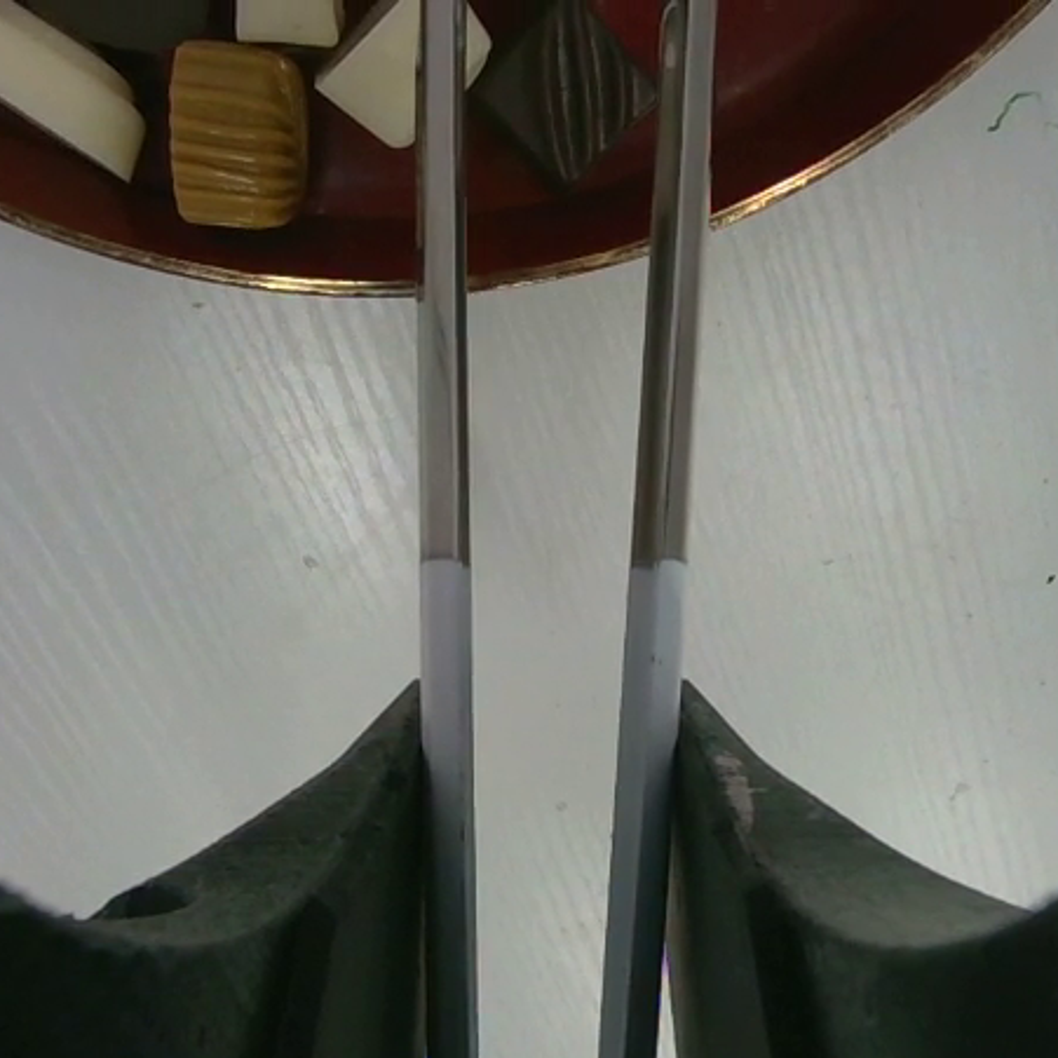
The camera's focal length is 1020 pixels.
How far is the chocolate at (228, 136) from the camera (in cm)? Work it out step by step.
True size ≈ 2.1 cm
Endpoints: (170, 136), (306, 136)
Size in pixels = 306 - 170 = 136 px
Depth = focal length * true size / size in pixels = 1020 * 2.1 / 136 = 15.8 cm
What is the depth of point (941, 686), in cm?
24.5
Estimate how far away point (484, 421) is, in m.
0.211
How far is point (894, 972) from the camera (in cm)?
4.4
